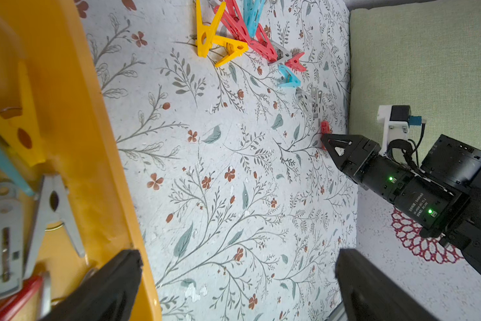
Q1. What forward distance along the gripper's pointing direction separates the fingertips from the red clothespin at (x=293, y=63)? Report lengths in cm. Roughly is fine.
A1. 31 centimetres

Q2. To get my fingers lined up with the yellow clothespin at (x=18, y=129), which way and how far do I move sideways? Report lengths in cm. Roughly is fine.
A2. 13 centimetres left

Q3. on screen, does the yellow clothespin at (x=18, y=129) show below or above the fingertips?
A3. above

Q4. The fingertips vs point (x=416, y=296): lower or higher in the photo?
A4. higher

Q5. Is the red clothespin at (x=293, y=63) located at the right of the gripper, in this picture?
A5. yes

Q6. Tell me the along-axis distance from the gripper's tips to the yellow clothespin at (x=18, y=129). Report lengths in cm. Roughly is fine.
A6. 5 centimetres

